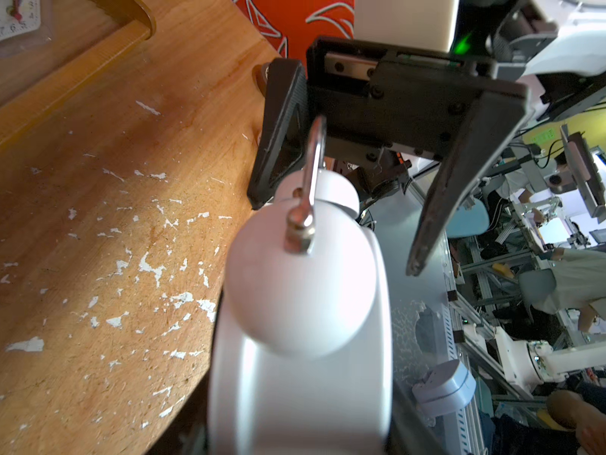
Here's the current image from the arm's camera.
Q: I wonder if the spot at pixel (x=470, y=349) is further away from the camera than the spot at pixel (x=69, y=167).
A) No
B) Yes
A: B
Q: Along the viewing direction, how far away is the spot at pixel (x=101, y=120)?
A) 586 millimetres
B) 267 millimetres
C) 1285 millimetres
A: B
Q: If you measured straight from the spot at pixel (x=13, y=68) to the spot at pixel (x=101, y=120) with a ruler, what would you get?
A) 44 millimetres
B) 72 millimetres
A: B
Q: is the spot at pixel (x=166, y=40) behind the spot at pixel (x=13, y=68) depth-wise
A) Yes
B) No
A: A
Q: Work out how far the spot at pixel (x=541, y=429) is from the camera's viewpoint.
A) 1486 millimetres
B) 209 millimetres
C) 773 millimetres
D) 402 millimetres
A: C
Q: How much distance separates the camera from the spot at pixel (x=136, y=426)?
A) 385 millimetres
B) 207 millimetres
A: B
